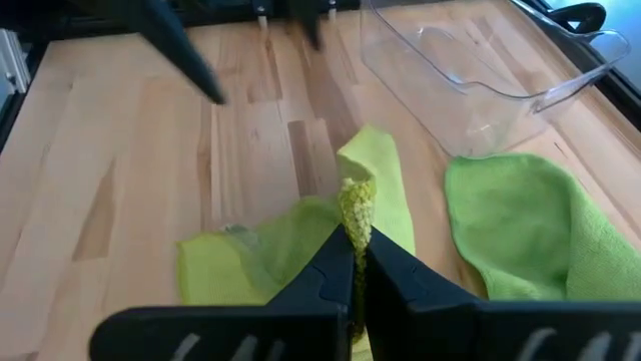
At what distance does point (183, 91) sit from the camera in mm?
407

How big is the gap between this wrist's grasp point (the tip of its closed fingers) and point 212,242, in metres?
0.23

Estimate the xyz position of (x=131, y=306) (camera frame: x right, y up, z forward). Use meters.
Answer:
(-0.162, -0.104, 0.268)

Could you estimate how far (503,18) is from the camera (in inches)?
20.01

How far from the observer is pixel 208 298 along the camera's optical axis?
0.27 metres

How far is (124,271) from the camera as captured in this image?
0.28m

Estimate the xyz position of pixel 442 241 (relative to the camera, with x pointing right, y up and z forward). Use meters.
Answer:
(0.109, -0.056, 0.304)

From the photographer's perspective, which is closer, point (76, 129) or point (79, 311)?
point (79, 311)

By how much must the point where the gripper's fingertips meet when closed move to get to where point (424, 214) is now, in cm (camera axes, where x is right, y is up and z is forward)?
(8.6, -1.3, 20.9)

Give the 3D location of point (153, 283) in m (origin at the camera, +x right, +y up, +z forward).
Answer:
(-0.149, -0.088, 0.279)

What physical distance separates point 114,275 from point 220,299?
0.10 metres

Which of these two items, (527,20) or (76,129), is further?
(527,20)

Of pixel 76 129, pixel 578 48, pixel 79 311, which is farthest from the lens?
pixel 578 48

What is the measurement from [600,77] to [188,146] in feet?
1.72

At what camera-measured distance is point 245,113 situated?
0.39 metres

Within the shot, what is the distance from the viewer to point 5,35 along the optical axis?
390 millimetres

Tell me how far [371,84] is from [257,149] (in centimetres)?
17.2

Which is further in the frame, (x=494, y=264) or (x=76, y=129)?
(x=76, y=129)

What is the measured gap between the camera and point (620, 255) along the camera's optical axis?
10.11 inches

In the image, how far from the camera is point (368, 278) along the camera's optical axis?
8.4 centimetres

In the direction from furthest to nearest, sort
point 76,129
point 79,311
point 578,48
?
point 578,48 > point 76,129 > point 79,311

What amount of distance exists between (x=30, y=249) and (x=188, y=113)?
201 millimetres

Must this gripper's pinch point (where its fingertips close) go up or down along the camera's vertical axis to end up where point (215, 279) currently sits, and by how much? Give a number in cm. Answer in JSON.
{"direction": "down", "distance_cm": 6.7}

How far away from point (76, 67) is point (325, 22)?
35.0 cm

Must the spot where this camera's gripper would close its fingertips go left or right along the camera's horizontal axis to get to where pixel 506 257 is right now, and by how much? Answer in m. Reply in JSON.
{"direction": "right", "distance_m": 0.153}

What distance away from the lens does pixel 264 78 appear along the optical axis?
16.60 inches

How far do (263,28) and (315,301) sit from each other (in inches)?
19.61
